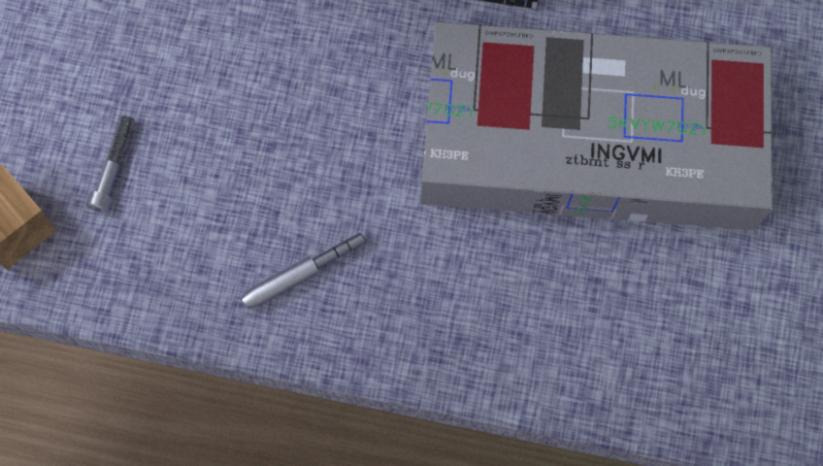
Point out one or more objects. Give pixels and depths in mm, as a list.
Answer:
- plug (297, 273): 688 mm
- bolt (111, 167): 706 mm

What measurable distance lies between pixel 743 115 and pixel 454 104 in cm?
15.1

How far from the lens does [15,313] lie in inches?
27.21

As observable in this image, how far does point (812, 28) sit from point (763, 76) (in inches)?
2.85

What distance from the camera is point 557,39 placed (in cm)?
70.1

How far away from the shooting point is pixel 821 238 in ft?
2.32

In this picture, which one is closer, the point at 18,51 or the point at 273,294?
the point at 273,294

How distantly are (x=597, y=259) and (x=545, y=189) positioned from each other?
5.5 cm

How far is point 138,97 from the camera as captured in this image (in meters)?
0.73

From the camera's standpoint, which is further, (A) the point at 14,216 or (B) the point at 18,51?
(B) the point at 18,51

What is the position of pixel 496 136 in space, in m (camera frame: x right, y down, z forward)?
(0.044, -0.050, 0.684)

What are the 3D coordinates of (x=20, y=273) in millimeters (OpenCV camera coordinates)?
(-206, 21, 698)

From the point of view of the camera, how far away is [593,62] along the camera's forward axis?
0.70m

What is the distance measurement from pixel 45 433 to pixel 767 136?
94.9 cm

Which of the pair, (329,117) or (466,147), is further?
(329,117)

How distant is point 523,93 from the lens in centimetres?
69.2

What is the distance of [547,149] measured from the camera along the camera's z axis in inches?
26.86

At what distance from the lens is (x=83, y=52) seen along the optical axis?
736 millimetres
